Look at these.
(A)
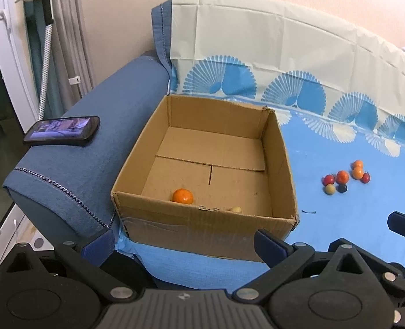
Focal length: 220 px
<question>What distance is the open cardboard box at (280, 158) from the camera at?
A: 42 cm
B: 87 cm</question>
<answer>A</answer>
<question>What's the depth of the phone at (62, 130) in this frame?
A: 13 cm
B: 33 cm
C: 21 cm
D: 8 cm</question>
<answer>B</answer>
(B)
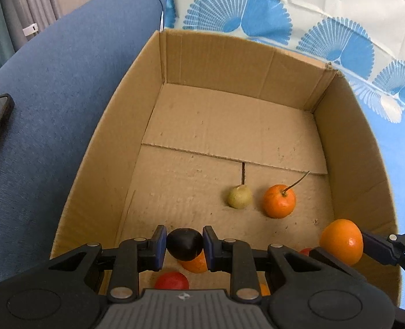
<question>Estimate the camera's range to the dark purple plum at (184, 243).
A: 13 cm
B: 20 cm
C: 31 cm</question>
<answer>A</answer>
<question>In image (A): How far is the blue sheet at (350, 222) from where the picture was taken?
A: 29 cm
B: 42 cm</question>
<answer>B</answer>
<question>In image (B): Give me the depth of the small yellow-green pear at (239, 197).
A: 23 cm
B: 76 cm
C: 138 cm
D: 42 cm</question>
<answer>A</answer>
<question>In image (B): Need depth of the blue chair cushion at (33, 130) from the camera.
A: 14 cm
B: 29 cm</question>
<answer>A</answer>
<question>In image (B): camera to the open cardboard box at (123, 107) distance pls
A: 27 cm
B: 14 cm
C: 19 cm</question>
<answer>C</answer>
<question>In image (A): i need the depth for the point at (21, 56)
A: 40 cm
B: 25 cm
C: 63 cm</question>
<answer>C</answer>
